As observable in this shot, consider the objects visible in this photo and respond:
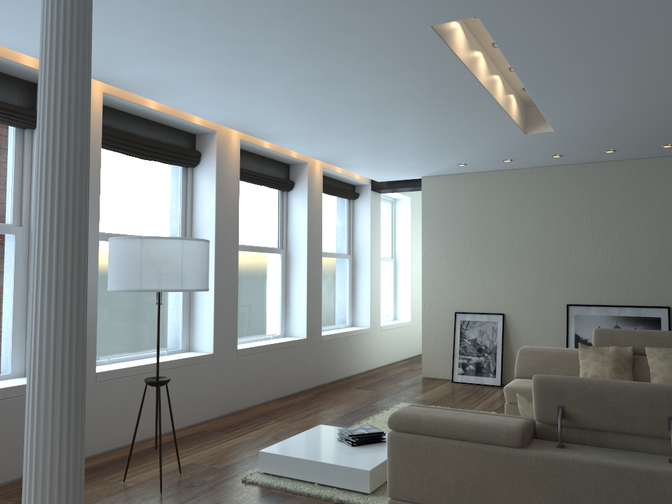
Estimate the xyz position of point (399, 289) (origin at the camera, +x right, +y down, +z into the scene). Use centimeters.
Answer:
(121, 70, 1104)

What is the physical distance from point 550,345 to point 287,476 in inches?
191

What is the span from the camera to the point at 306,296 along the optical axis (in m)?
7.67

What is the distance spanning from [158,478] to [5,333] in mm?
1622

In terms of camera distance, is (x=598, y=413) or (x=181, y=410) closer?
(x=598, y=413)

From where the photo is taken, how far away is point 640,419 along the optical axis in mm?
2859

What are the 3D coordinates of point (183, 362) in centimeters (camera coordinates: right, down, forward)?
(-148, 107, 563)

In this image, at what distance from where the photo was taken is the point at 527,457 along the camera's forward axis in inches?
115

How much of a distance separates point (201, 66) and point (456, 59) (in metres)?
1.84

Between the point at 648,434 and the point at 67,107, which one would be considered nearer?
the point at 67,107

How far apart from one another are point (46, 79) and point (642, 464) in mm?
2946

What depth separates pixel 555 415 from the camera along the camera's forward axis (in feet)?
10.0

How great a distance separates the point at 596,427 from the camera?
298 cm

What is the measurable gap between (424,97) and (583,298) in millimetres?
4102

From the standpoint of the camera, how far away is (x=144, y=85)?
4.68 m

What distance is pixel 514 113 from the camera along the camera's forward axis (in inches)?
223

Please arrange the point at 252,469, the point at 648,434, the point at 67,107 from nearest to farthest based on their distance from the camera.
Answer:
1. the point at 67,107
2. the point at 648,434
3. the point at 252,469

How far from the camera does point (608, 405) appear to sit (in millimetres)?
2916

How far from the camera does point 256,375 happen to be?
21.9 feet

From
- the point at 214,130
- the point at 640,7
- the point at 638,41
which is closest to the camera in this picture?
the point at 640,7

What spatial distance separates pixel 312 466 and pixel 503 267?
493 cm

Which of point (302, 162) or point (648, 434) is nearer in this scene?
point (648, 434)

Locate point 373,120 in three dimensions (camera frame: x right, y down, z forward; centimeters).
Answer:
(37, -128, 567)
